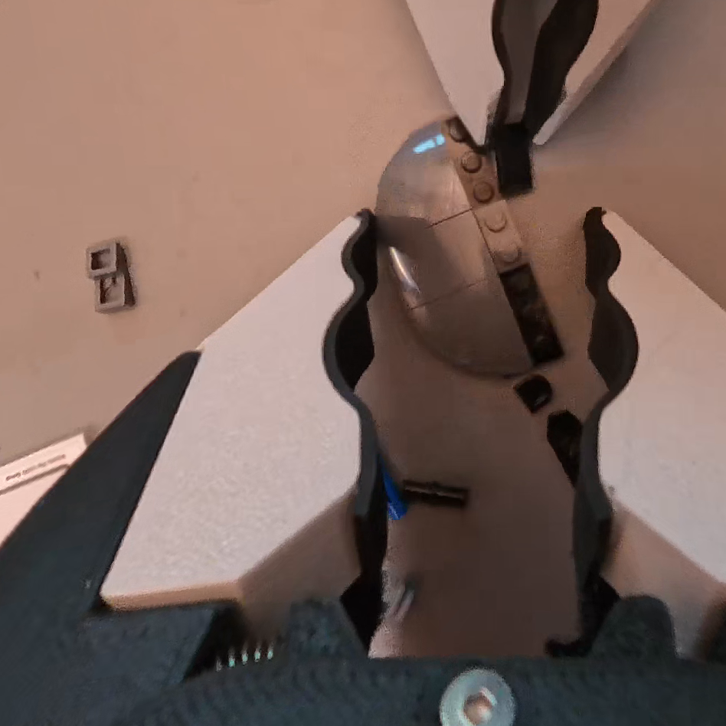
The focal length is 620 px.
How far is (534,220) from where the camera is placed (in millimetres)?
145

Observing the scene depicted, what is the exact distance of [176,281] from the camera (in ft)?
0.552

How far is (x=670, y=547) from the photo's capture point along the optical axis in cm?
6.3

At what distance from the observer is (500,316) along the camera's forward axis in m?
0.146

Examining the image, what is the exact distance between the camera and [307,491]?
76 mm

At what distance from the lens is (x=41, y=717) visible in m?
0.063

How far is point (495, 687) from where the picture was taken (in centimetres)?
5.4
